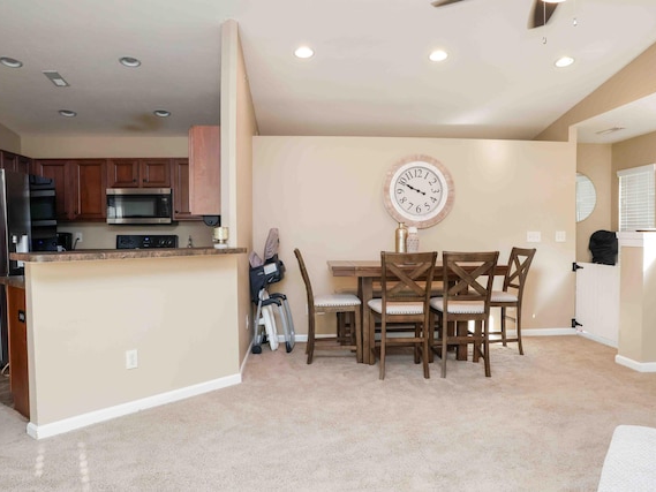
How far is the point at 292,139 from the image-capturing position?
435 cm

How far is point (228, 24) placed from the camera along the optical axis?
10.0ft

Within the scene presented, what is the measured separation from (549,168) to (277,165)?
2.98 m

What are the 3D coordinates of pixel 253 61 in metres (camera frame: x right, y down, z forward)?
(-0.65, -1.60, 3.59)

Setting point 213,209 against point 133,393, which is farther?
point 213,209

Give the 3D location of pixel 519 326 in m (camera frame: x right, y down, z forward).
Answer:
(1.77, 0.75, 3.80)

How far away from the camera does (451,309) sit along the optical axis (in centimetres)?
324

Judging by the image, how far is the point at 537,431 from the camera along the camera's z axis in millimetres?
2254

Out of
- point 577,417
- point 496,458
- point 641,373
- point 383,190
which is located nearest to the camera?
point 496,458

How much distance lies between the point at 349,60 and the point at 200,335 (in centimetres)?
258

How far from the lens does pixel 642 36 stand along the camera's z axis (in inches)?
130

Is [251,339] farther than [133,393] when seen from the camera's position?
Yes

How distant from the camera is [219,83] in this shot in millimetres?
3932

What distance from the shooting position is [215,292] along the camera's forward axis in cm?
295

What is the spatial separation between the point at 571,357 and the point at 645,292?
2.75 ft

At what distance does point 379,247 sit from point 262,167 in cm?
149

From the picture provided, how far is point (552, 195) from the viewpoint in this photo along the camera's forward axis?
4.54m

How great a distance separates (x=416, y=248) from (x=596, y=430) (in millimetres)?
2063

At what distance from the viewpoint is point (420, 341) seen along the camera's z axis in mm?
3231

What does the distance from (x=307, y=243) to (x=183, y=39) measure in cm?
214

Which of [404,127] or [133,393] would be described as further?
[404,127]

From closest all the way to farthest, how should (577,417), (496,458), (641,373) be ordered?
(496,458), (577,417), (641,373)

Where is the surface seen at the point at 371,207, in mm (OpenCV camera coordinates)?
(470, -407, 4414)
